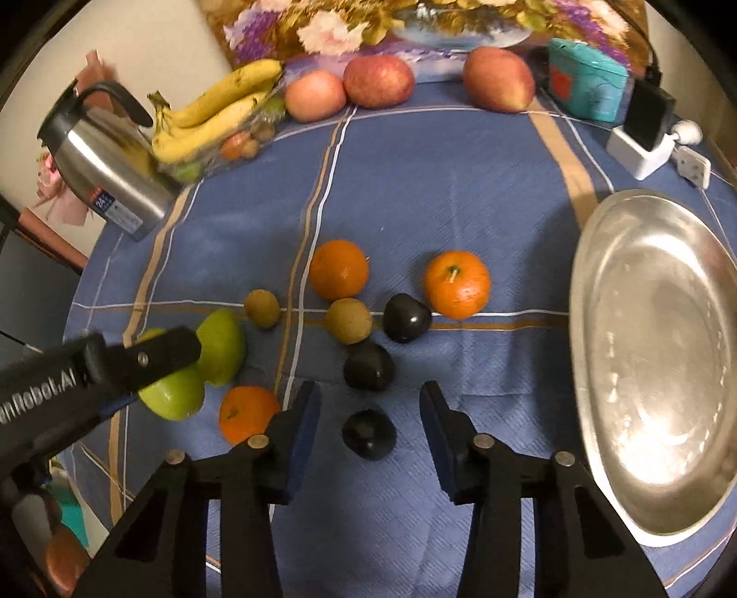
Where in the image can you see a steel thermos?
(106,169)

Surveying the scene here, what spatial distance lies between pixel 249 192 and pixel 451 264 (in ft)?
0.726

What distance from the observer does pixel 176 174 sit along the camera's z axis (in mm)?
281

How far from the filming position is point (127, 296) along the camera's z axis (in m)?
0.266

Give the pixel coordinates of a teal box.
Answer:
(588, 81)

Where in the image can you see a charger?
(641, 139)

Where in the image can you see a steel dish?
(653,359)

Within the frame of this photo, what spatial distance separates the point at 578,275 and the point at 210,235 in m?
0.299

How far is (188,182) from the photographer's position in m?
0.304

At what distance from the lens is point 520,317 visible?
140 millimetres

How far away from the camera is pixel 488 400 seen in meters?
0.131

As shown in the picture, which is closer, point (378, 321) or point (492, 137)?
point (378, 321)

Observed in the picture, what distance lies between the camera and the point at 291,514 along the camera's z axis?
0.441ft

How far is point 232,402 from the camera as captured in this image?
0.139 meters

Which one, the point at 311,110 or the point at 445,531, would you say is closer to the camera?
the point at 445,531

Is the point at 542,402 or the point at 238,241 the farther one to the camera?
the point at 238,241

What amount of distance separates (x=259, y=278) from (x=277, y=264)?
1.8cm

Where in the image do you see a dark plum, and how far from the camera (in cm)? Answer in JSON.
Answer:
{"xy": [369, 434], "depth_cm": 12.5}

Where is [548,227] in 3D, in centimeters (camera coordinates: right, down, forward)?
(12.0, -5.8, 15.1)

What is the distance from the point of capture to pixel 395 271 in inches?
6.77

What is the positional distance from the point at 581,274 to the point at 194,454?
27.4 cm

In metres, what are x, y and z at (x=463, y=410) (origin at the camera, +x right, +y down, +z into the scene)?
(0.049, 0.048, 0.133)
